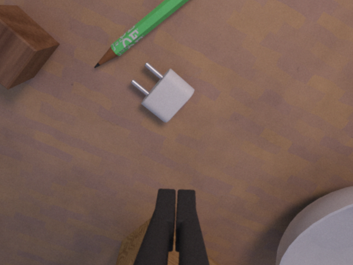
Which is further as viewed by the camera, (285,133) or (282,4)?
(285,133)

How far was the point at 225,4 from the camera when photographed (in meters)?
0.202

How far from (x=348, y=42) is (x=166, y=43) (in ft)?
0.488

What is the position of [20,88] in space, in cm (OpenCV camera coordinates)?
(-14.0, -4.0, 23.4)

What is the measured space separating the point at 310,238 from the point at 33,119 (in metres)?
0.329

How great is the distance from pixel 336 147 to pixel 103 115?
0.229 m

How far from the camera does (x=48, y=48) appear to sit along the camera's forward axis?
7.83 inches

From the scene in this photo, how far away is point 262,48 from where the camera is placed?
0.215m

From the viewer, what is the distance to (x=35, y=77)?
0.752ft

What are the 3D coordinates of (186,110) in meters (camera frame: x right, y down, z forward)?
(0.009, -0.020, 0.240)

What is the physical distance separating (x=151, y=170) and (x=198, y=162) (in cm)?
4.9

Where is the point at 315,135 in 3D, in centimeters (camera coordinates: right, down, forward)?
(13.5, 0.3, 24.8)

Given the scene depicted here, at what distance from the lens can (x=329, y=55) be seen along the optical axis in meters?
0.216

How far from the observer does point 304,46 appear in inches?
8.40

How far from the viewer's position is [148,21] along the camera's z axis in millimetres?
198

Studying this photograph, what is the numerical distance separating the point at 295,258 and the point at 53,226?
0.288 metres

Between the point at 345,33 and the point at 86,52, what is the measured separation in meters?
0.213

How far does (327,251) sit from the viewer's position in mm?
310

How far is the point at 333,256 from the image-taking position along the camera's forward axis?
312mm
